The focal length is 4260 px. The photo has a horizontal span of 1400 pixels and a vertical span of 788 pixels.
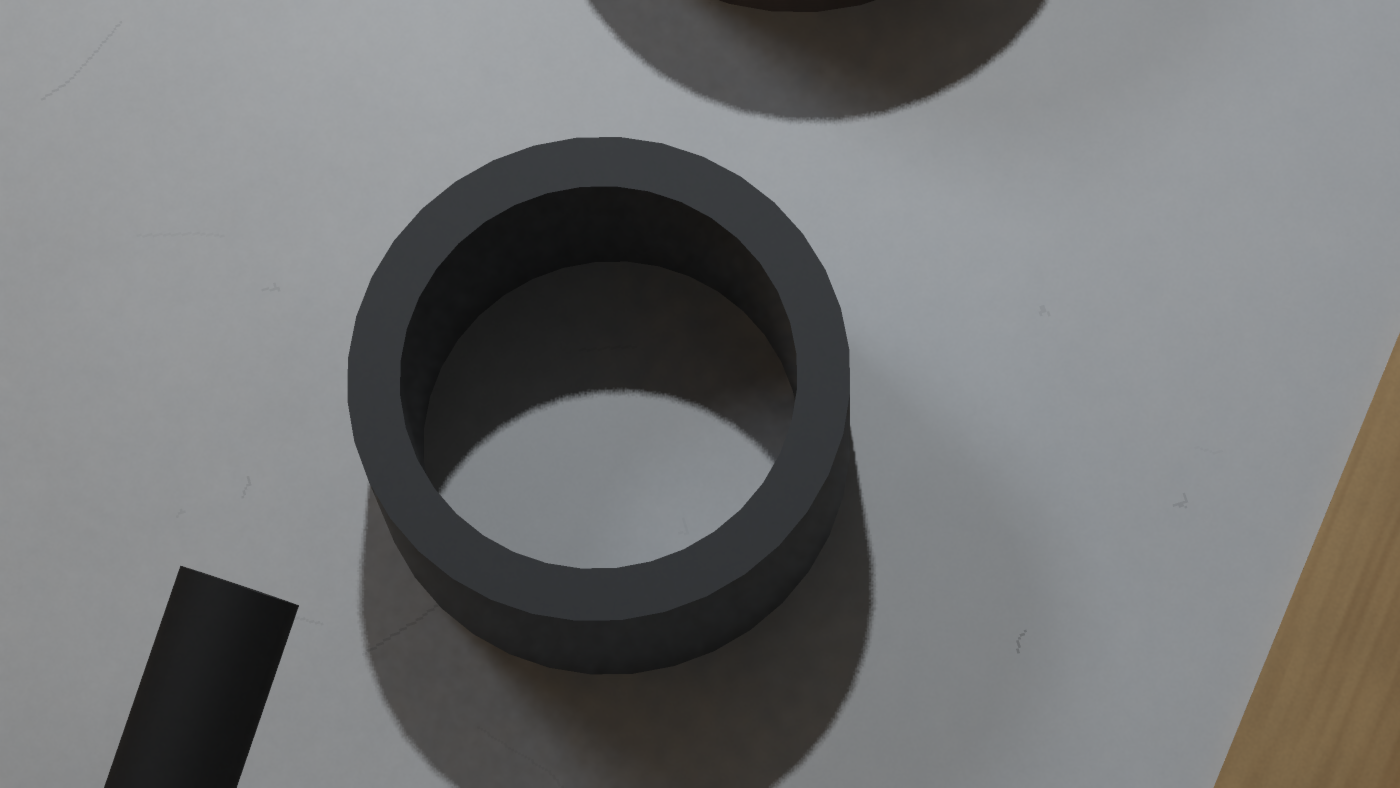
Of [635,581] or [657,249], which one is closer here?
[635,581]

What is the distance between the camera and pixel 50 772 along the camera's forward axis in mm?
844

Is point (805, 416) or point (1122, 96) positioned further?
point (1122, 96)

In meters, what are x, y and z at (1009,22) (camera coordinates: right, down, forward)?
(0.064, -0.077, 0.880)

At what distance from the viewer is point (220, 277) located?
0.87 meters

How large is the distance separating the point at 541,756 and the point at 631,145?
0.12 m

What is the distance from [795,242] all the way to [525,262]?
6.6 cm

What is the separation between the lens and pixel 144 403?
0.86m

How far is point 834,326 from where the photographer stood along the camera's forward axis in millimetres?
813

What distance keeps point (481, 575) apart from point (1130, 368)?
145 millimetres

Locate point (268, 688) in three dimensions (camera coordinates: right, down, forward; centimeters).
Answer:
(-7.4, 5.1, 73.1)

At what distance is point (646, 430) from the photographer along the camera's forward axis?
859 millimetres

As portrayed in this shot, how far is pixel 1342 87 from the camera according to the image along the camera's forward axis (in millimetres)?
874

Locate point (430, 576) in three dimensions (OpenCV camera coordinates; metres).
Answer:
(-0.052, 0.035, 0.822)

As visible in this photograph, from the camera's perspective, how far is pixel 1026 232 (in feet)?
2.85

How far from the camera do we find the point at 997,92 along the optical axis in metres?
0.88

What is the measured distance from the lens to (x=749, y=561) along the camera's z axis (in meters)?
0.80

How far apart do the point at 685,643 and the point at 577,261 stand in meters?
0.09

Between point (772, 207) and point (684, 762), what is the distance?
0.11m

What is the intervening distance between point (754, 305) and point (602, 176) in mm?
47
